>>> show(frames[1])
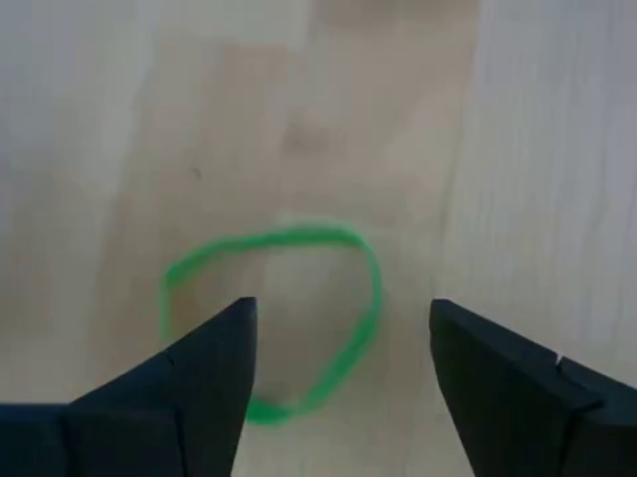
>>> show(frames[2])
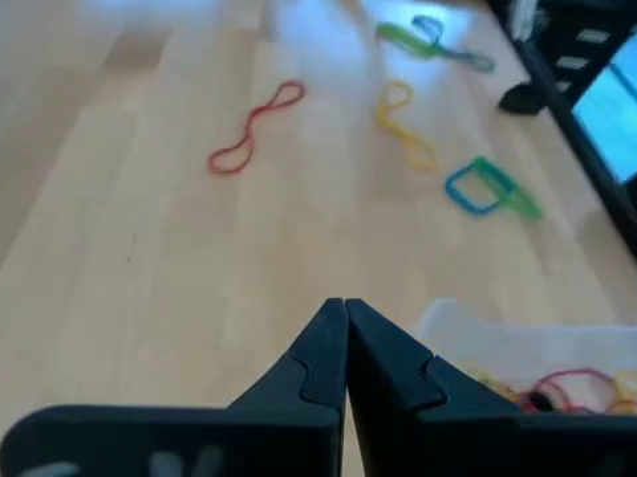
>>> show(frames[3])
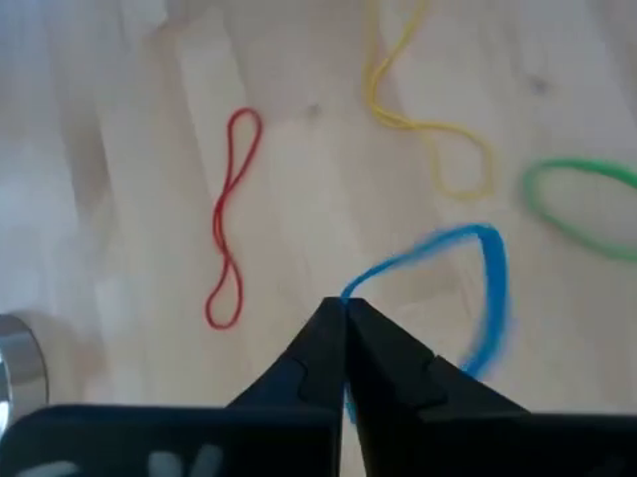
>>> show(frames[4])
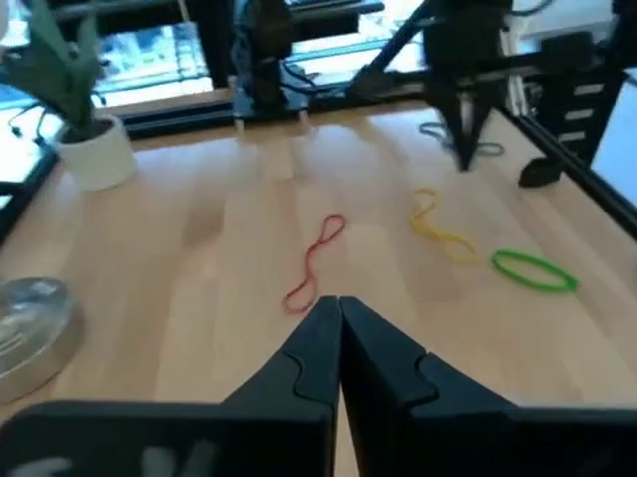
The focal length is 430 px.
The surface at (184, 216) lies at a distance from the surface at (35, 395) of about 25.7 centimetres.
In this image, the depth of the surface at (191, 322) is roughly 40.3 centimetres.
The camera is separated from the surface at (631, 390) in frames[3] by 19.7 centimetres.
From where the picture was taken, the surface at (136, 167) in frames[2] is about 32.3 centimetres away.
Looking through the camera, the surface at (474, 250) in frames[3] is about 22.5 centimetres away.
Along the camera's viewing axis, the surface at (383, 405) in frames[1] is 11.3 centimetres out.
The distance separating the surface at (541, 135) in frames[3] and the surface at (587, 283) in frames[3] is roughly 7.3 centimetres.
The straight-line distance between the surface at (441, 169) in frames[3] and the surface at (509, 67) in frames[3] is 5.9 centimetres.
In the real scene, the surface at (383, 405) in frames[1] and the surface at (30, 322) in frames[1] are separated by 10.3 centimetres, point to point.
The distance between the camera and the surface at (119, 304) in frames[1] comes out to 11.9 centimetres.
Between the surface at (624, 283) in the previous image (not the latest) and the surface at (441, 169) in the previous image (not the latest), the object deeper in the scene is the surface at (441, 169) in the previous image (not the latest).
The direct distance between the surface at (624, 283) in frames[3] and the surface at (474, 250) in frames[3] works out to 6.4 centimetres.
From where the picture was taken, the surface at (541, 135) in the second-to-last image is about 21.4 centimetres away.
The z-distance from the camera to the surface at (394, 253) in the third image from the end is 32.1 centimetres.
